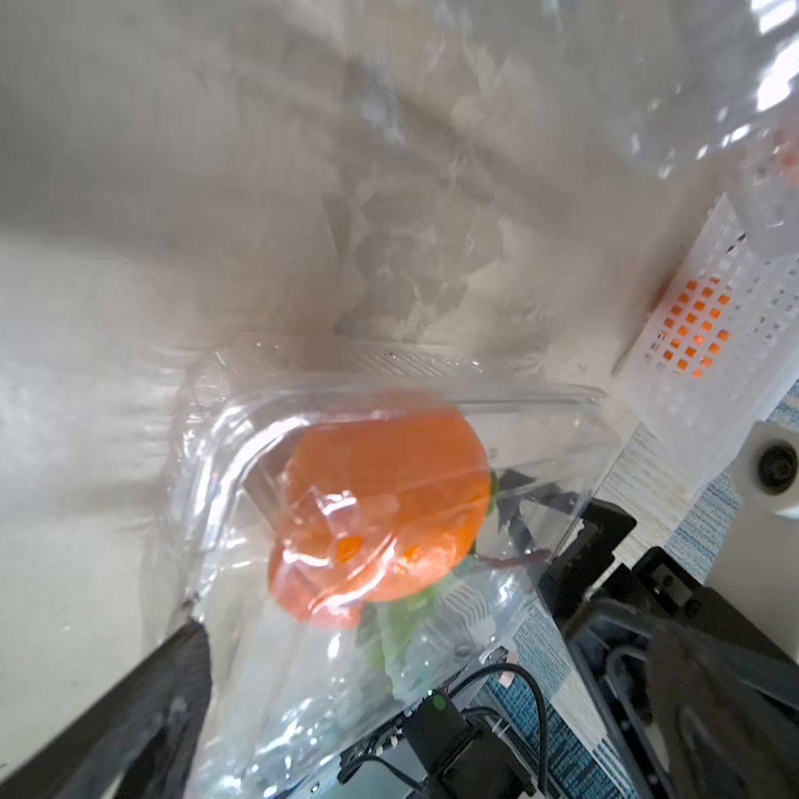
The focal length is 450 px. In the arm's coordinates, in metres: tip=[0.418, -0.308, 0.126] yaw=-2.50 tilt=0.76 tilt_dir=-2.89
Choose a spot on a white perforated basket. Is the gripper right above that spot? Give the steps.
White perforated basket: pixel (744, 317)
Spot straight below the gripper: (237, 390)
Offset right in the picture: about 0.319 m
Offset up in the picture: about -0.078 m (measured in the arm's xy plane; from this camera angle, the point appears above the landing spot)
Picture right, in the arm's axes = (cos(yaw), sin(yaw)) = (cos(-2.50), sin(-2.50)) = (-0.801, -0.598)
Picture up, in the arm's axes = (-sin(yaw), cos(yaw)) = (0.598, -0.801)
Move = offset right * picture right + offset up * picture up = 0.319 * (-0.801, -0.598) + (-0.078) * (0.598, -0.801) = (-0.302, -0.128) m
New position = tip + move = (0.418, -0.308) + (-0.302, -0.128) = (0.116, -0.436) m
Length of the move = sqrt((-0.302)^2 + (-0.128)^2) = 0.328 m
Lined up (within 0.02 m)? 0.328 >= 0.02, so no
